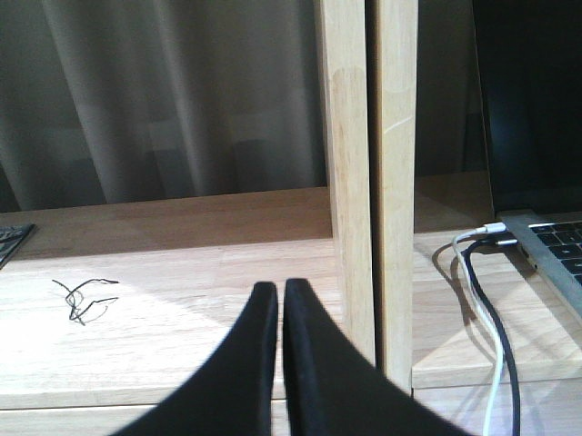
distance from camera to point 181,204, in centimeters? 59.3 centimeters
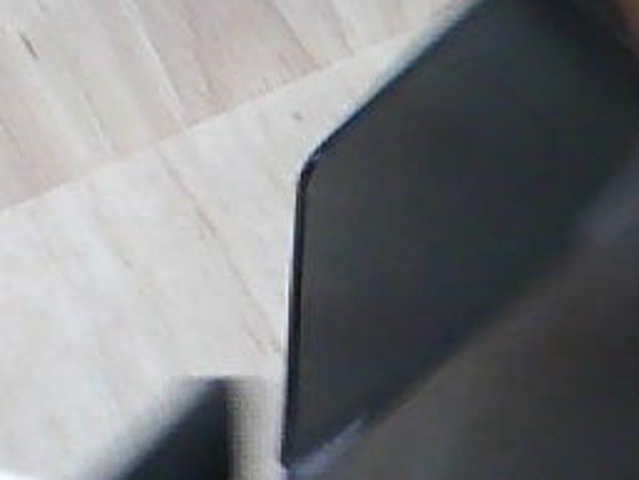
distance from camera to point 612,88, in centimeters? 15.1 centimeters
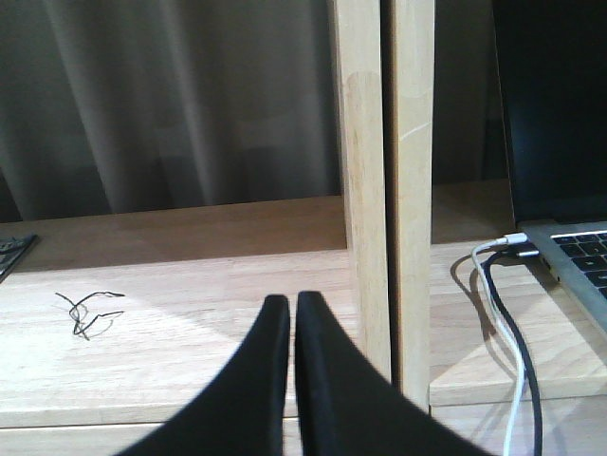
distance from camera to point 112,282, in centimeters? 45.4 centimeters
